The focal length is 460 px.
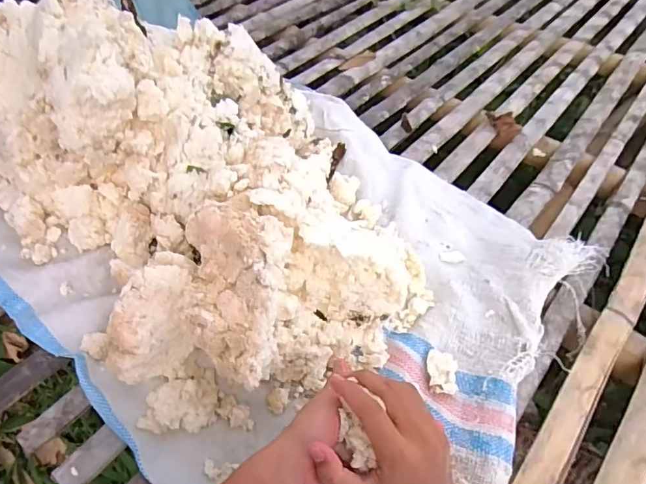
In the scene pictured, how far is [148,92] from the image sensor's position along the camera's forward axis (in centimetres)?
61.4

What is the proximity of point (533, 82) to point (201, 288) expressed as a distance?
3.014 ft

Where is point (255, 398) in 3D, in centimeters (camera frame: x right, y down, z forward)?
(-8.2, 18.6, 52.5)

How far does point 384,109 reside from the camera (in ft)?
3.24

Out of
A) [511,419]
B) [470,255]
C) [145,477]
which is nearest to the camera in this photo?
[145,477]

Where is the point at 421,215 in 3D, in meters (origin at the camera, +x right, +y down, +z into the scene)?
(0.144, -0.036, 0.788)

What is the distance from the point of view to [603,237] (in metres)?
0.82

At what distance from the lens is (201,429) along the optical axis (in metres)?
0.49

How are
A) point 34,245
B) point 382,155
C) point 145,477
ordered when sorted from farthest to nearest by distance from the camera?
point 382,155 > point 34,245 > point 145,477

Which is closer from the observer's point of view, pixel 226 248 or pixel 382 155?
pixel 226 248

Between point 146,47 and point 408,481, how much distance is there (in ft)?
2.19

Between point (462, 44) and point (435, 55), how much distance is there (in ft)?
0.24

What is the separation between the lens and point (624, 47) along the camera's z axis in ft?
4.05

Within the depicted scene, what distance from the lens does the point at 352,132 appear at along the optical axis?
2.784ft

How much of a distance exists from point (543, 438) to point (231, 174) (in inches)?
18.55

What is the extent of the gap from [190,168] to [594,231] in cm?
63.1

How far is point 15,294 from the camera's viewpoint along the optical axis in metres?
0.56

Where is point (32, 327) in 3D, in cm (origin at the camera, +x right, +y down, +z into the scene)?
(-36.7, 10.6, 51.7)

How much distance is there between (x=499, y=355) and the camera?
60.6 centimetres

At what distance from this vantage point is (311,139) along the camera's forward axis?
33.46 inches

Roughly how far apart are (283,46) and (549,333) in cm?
83.1

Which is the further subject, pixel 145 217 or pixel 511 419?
pixel 145 217

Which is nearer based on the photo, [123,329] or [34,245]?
[123,329]
